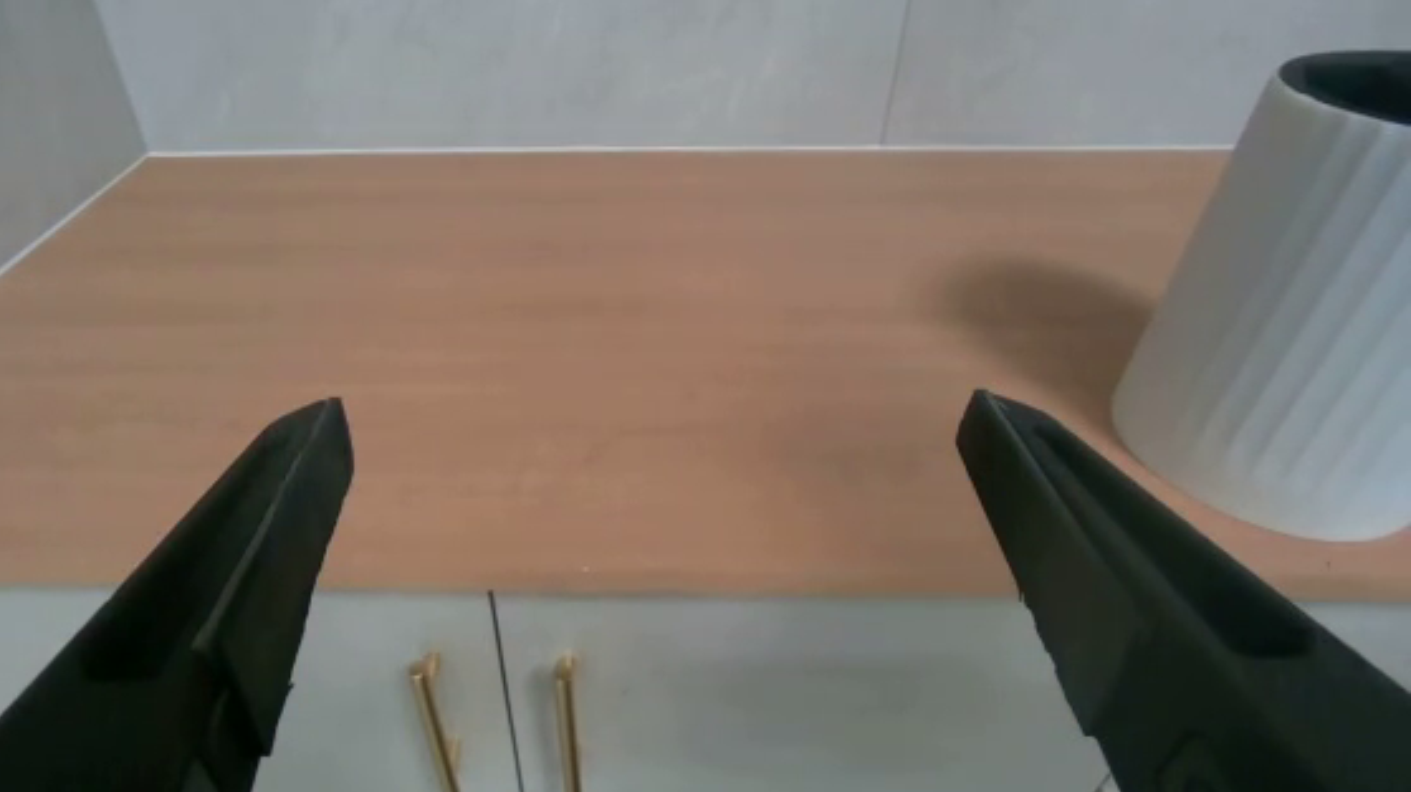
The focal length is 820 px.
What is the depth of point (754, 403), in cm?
51.3
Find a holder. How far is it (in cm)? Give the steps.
Position in the image: (1298, 297)
Opposite edges: (1261, 97), (1261, 525)
Span in the image = 525 - 97 = 428 px
Real span ≈ 21.2 cm
Distance = focal length · real span / span in the image = 820 · 21.2 / 428 = 40.6 cm
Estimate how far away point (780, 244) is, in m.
0.698
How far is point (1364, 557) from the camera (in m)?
0.414
